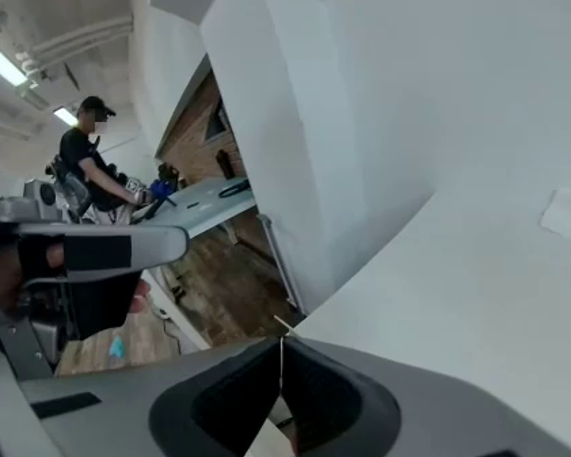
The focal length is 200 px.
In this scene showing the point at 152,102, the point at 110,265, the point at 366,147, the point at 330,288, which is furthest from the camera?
the point at 152,102

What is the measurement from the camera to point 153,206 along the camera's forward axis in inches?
42.61

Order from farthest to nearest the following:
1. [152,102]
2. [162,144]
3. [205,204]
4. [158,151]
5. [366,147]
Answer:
[158,151] → [162,144] → [152,102] → [205,204] → [366,147]

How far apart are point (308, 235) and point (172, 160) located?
3.29m

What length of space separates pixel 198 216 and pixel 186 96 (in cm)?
99.4

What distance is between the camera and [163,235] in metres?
0.12

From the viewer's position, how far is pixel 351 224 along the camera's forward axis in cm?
63.6

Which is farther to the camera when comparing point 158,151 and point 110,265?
point 158,151

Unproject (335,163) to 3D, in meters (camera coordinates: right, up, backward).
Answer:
(0.136, 0.177, -0.534)

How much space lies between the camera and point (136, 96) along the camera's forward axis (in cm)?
273.4

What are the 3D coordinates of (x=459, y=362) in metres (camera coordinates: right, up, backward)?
(0.172, -0.132, -0.144)

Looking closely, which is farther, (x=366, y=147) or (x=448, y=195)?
(x=366, y=147)

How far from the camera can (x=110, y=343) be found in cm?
118.9

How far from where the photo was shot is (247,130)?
2.133 feet

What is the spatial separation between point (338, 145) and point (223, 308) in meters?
1.28

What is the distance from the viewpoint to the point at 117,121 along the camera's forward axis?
359.0 centimetres

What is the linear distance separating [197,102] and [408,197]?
152.9 centimetres

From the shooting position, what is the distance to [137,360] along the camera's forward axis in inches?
40.87

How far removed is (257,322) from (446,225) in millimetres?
1134

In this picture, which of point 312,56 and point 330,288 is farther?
point 330,288

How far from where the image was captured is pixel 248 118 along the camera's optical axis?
60.6cm

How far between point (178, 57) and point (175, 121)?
3.368 feet

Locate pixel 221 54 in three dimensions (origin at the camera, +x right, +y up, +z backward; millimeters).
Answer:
(-208, 572, -543)
